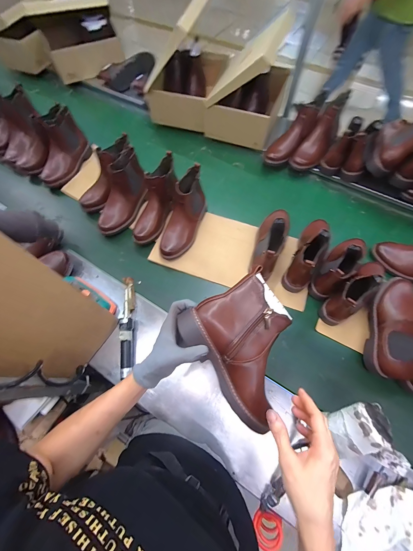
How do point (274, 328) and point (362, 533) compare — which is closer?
point (274, 328)

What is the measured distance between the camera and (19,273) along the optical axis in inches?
16.53

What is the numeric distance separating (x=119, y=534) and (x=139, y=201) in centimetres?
84.3

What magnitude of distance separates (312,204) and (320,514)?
842 millimetres

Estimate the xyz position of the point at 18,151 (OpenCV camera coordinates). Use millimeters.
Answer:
(-844, -556, 1037)

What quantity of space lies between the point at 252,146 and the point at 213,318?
0.914 meters

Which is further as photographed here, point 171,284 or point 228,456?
point 171,284

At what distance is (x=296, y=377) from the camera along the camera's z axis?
2.184 feet

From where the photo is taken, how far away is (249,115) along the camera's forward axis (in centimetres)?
92.3

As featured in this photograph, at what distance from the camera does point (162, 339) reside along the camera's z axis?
386 millimetres

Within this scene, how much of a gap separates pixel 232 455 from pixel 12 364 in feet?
1.741

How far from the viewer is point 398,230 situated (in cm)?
79.3

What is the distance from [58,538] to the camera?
0.570 ft

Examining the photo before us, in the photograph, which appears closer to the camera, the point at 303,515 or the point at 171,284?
the point at 303,515

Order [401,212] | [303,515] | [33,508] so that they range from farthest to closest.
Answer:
[401,212]
[303,515]
[33,508]

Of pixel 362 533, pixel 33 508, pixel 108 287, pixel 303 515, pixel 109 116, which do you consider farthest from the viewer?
pixel 109 116

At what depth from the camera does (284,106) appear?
1.099 m

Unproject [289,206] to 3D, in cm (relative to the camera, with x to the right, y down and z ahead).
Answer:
(30.9, -25.8, 86.4)

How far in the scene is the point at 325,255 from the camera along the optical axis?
0.745 meters

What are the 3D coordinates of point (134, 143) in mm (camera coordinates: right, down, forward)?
(-316, -581, 1019)

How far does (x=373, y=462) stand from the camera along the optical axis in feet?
1.710

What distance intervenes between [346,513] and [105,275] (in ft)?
2.731
